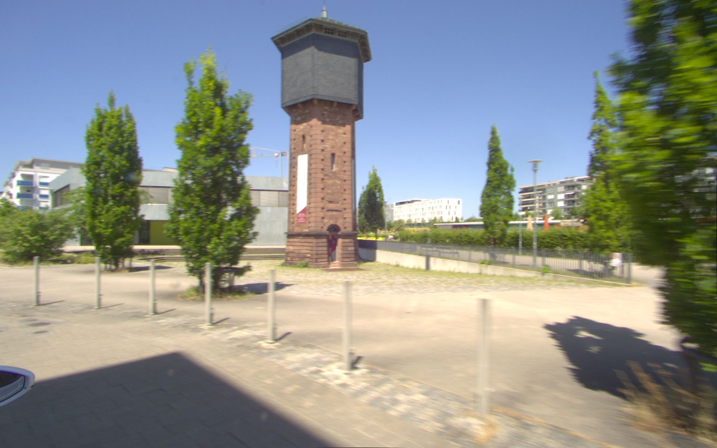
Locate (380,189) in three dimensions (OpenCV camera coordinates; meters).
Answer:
(2.28, -4.30, 39.39)

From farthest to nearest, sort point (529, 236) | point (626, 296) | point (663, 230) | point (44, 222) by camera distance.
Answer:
point (529, 236)
point (44, 222)
point (626, 296)
point (663, 230)

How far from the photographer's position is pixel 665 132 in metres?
2.60

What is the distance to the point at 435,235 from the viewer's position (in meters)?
52.3

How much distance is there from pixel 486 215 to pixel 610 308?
11.9 metres

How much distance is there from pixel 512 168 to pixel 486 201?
2.12 metres

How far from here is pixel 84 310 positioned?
7.00 metres

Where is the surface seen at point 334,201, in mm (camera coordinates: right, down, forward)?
(-1850, -2195, 28162)

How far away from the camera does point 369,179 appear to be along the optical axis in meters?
39.4

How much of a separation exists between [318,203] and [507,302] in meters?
20.5

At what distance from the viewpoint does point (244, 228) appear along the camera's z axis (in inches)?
338

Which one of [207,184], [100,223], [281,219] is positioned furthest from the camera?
[281,219]

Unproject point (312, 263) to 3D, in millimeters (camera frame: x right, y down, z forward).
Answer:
(-3499, 2305, 27245)

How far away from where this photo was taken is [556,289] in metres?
10.6

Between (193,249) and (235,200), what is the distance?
142 cm

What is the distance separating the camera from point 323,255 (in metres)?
27.5

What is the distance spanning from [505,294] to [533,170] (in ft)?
29.6

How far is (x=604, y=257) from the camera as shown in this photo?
12.6 m

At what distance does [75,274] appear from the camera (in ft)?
42.8

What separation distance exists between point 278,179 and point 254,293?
38.6 metres

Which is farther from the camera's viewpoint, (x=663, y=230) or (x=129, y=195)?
(x=129, y=195)

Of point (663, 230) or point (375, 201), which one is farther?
point (375, 201)

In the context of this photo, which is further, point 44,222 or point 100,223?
point 44,222
